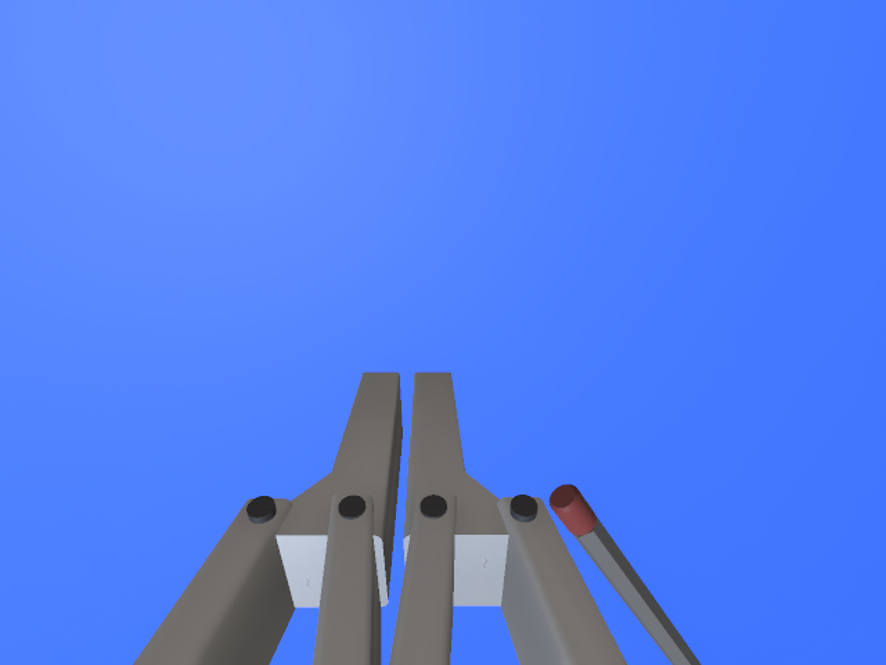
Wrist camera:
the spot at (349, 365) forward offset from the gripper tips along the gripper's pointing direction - 9 millimetres
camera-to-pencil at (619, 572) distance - 165 millimetres
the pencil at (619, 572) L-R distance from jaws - right: 65 millimetres
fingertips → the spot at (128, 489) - 93 millimetres
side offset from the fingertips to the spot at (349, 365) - left: 15 millimetres
